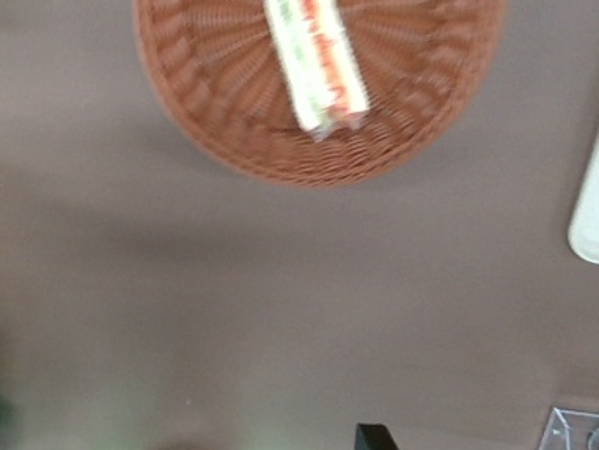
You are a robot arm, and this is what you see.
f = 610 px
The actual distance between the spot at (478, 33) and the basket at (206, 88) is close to 23.3 cm.
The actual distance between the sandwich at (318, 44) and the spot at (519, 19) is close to 19.1 cm.
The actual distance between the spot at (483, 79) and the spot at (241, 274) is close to 29.6 cm.
